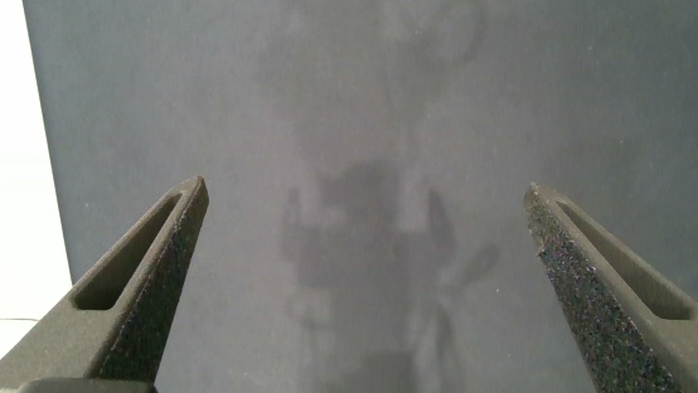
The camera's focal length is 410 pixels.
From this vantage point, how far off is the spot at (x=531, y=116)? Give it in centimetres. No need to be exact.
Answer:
I'd say 31 cm.
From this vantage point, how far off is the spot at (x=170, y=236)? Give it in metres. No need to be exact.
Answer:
Roughly 0.09 m.
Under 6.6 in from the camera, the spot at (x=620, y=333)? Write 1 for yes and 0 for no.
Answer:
1
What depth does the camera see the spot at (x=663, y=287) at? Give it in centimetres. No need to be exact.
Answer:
Roughly 9 cm from the viewpoint.
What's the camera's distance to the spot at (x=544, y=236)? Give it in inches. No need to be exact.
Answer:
The spot at (x=544, y=236) sits about 4 in away.
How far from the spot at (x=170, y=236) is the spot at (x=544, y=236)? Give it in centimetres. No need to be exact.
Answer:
10 cm
